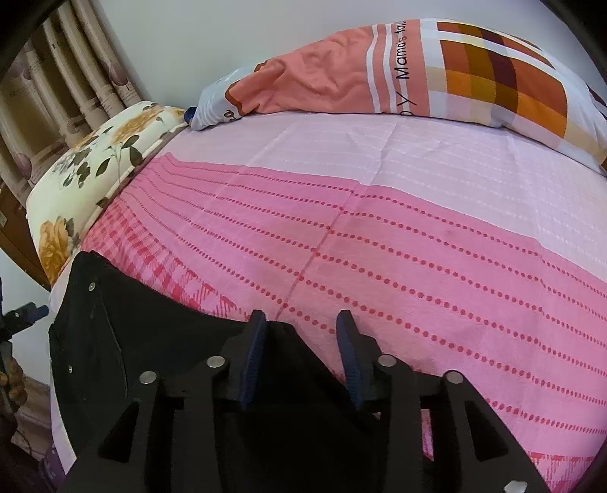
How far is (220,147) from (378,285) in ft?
1.084

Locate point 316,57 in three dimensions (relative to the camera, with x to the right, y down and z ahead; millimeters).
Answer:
(21, -291, 249)

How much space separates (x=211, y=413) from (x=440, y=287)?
4.83 inches

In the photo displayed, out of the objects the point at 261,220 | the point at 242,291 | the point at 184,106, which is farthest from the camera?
the point at 184,106

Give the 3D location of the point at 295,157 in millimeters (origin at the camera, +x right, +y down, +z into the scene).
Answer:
(-7, -106, 234)

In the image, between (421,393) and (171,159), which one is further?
(171,159)

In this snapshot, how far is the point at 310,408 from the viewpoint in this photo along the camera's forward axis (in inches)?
3.81

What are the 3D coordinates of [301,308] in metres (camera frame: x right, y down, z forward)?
(-0.001, 0.029, 0.134)

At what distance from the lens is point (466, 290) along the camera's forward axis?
0.352ft

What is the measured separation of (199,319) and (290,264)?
0.071 metres

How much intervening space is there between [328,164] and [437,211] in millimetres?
112

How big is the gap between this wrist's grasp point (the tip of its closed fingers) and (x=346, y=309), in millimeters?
25

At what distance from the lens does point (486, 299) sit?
0.099m

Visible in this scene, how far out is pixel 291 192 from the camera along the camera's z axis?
0.200 m

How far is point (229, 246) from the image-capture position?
0.184 meters

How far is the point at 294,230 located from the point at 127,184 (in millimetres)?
522

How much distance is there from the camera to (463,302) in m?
0.105

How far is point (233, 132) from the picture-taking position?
1.171ft

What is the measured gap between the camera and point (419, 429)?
0.144ft

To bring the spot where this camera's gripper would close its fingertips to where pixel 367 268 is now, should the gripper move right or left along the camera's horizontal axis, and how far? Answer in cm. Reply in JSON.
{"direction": "right", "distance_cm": 3.7}

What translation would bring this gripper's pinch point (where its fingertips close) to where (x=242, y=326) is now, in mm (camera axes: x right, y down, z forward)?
(-37, 5, 5)

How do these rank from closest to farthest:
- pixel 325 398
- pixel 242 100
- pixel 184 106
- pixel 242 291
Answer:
pixel 325 398, pixel 242 291, pixel 242 100, pixel 184 106

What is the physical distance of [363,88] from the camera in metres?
0.228

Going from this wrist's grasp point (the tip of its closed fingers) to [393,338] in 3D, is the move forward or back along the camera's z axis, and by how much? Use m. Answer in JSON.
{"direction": "back", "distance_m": 0.021}

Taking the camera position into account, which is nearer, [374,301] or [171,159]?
[374,301]

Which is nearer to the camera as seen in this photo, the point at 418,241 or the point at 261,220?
the point at 418,241

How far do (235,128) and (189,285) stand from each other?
0.321m
